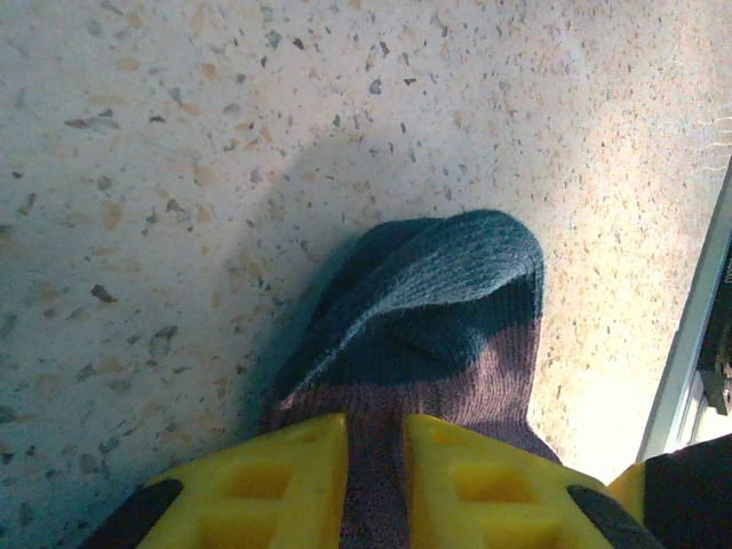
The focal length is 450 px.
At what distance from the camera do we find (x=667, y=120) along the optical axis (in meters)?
0.237

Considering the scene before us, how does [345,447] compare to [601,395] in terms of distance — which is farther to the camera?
[601,395]

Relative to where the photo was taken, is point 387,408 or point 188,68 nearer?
point 188,68

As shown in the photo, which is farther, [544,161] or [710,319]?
[710,319]

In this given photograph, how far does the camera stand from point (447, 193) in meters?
0.121

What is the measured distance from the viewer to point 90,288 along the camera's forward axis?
0.220 feet

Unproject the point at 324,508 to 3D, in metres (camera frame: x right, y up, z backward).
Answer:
(-0.006, -0.033, -0.062)

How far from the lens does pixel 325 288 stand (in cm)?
9.6

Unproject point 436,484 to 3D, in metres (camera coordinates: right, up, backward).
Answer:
(0.010, -0.030, -0.063)

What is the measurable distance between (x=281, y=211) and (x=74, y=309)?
0.039 meters

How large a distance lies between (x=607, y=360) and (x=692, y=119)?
0.175m

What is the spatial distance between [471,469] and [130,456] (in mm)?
55

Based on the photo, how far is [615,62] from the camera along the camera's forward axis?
190 mm

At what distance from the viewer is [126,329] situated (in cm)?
7.1

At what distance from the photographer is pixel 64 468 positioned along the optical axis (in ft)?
0.217

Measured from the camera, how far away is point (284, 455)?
71 mm

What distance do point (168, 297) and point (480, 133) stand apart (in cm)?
9.7
